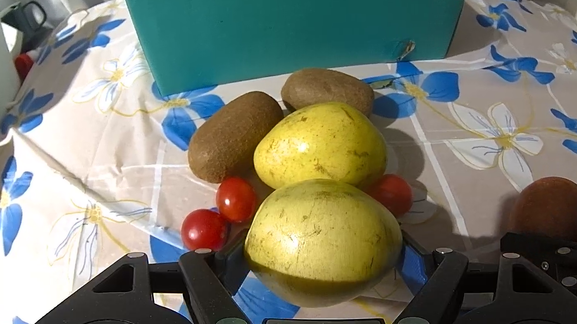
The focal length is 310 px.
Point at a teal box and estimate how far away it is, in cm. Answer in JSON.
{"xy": [234, 1], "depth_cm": 19.5}
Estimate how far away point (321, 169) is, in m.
0.151
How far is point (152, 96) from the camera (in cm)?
24.5
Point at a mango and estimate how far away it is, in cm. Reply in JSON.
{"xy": [324, 140], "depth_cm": 15.2}
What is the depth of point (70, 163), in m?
0.201
